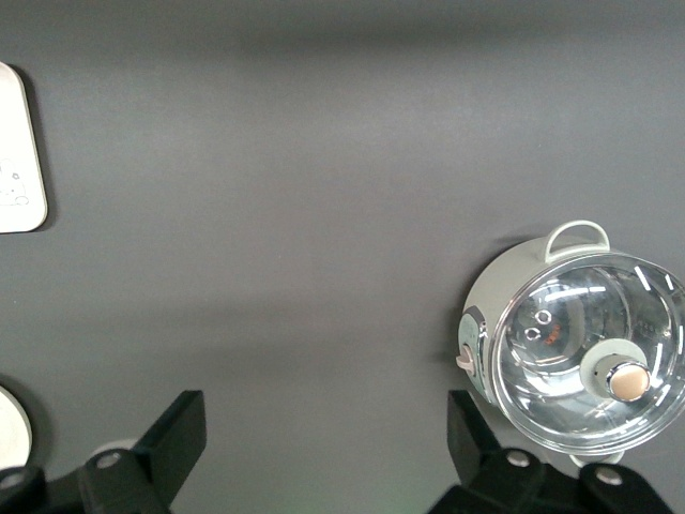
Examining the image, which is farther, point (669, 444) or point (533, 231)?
point (669, 444)

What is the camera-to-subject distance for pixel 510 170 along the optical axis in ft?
1.827

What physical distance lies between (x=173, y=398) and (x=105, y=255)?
9.22 inches

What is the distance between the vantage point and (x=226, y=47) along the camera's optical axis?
1.741 feet

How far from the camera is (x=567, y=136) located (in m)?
0.548

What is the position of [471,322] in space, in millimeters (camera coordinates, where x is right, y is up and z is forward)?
(158, -80, 518)

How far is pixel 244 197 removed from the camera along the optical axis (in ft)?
1.854

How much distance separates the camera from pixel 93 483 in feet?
0.325

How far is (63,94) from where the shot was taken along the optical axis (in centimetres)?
54.2

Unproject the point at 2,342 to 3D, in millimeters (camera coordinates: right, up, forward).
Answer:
(-506, -123, 606)

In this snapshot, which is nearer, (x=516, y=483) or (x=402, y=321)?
(x=516, y=483)

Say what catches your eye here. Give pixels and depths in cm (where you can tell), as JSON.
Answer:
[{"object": "tray", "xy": [19, 160], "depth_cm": 55.3}, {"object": "plate", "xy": [13, 427]}]

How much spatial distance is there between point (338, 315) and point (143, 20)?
0.465 metres

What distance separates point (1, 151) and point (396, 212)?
538 millimetres

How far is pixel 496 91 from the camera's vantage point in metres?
0.538

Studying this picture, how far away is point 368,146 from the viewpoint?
0.552 m

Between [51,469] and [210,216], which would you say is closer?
[210,216]

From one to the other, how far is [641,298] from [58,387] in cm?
81.4
